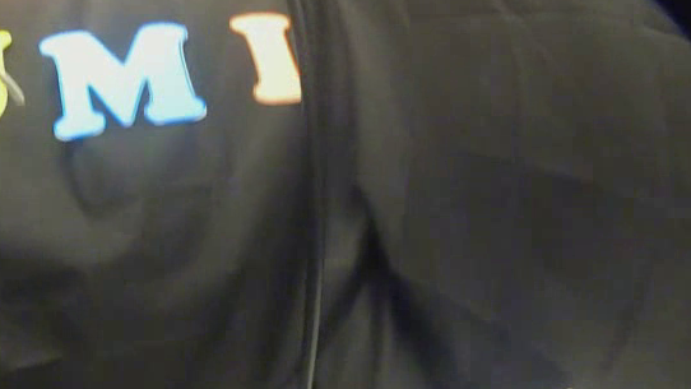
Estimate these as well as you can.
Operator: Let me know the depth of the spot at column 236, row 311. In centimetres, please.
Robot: It's roughly 96.7 centimetres from the lens.
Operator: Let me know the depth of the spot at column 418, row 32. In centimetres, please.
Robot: It's roughly 95.3 centimetres from the lens.
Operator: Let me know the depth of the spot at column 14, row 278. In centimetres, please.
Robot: It's roughly 64.5 centimetres from the lens.
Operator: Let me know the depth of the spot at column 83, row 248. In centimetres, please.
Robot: It's roughly 72.0 centimetres from the lens.
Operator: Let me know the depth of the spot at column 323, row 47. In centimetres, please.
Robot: It's roughly 108.4 centimetres from the lens.
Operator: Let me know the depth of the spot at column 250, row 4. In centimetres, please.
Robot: It's roughly 98.1 centimetres from the lens.
